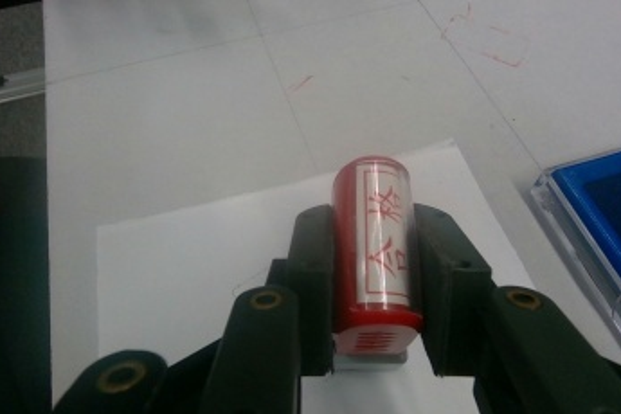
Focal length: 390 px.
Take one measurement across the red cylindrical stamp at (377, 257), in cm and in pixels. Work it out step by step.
Real size ≈ 5.0 cm
Edge pixels: (376, 157), (379, 353)
Size in the image = √((379 - 376)² + (353 - 157)²) = 196 px
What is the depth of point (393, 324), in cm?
8.2
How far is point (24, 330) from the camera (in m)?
0.20
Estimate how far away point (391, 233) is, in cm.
9.1
